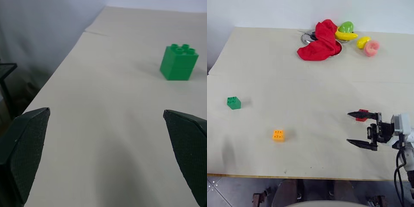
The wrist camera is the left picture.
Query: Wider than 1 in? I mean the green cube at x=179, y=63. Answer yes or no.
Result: yes
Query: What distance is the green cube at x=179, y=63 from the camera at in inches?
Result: 9.1
